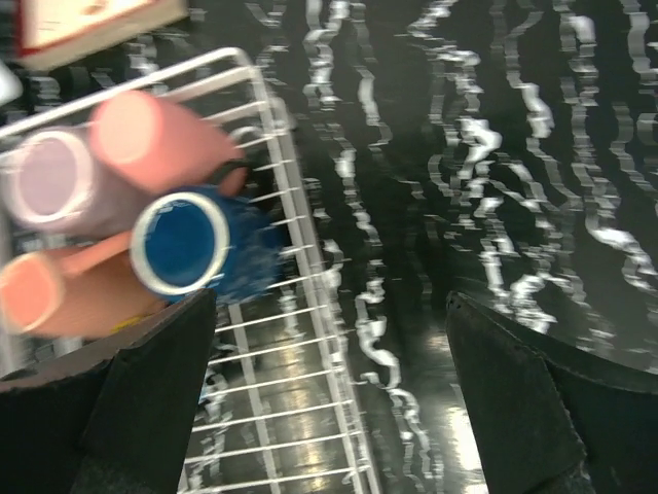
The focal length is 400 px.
- So which is further, pixel x=254, y=424 or pixel x=48, y=60? Tell me briefly.
- Probably pixel x=48, y=60.
- From this vantage point, how far off is pixel x=440, y=147? Tell me briefly.
- Depth: 372 mm.
- Say the depth of pixel x=439, y=257. Tell me briefly.
- The depth is 363 mm.
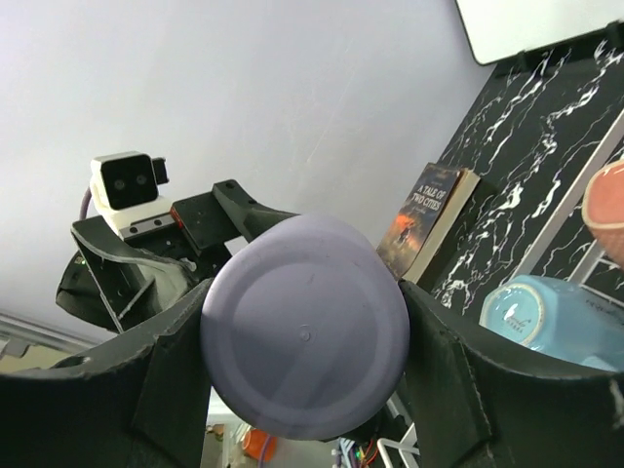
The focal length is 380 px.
- So which is further, pixel x=497, y=69 or pixel x=575, y=70? Tell me briefly.
- Probably pixel x=497, y=69.
- From this vantage point, how far off is pixel x=487, y=161? Tell me briefly.
- Depth: 599 mm.
- Say the depth of pixel x=188, y=42. Tell me briefly.
- The depth is 625 mm.
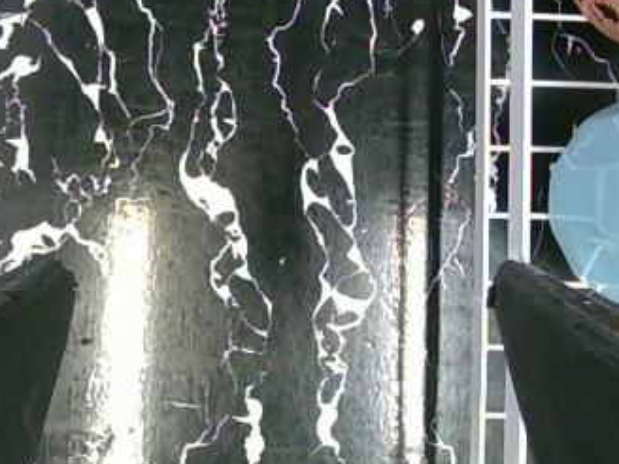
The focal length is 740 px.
- From this vantage point, how far off is pixel x=185, y=48? Tell me briefly.
- Depth: 327 mm.
- Say the depth of pixel x=29, y=83. Tell me briefly.
- The depth is 324 mm.
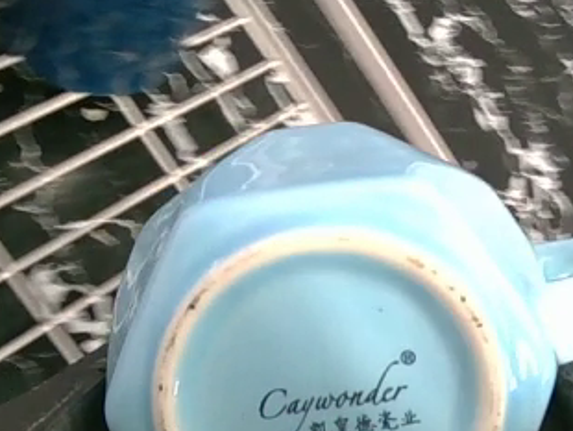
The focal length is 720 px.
- From this vantage point, how far off is pixel x=243, y=113? Tell me briefly.
- Depth: 418 mm.
- Say the depth of pixel x=429, y=176. Tell me briefly.
- The depth is 99 mm.
